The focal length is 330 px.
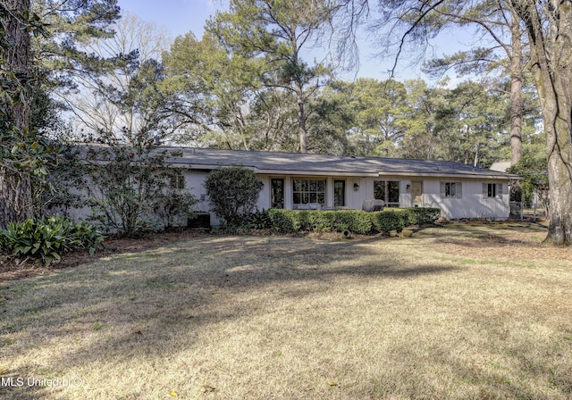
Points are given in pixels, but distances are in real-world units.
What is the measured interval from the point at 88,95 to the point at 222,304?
25.2m

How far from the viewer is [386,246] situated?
865 centimetres

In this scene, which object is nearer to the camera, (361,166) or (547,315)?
(547,315)

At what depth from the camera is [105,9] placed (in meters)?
16.1

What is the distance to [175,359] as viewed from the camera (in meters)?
2.66

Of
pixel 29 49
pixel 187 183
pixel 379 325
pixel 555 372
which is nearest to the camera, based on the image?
pixel 555 372

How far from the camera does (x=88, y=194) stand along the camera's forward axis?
32.2 ft

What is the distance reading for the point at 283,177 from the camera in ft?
46.1

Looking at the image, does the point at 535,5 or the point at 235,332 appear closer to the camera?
the point at 235,332

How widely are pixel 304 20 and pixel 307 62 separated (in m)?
14.8

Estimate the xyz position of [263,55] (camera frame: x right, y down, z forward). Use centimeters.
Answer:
(-155, -981, 2239)

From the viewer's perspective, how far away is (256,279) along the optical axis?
525cm

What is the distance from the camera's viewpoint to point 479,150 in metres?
39.5

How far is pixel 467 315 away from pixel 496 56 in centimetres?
2028

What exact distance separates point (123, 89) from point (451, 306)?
20055 mm

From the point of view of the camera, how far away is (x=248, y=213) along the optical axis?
11.6m

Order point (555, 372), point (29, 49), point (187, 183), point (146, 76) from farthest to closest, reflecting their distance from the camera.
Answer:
point (146, 76) → point (187, 183) → point (29, 49) → point (555, 372)

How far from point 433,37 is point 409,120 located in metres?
27.8

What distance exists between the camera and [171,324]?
3385 mm

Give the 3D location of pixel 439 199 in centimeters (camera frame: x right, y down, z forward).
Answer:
(785, -2, 1688)

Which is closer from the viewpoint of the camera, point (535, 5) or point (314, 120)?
point (535, 5)

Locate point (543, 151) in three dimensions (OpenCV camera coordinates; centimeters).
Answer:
(2482, -469, 3170)

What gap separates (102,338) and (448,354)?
10.1 ft
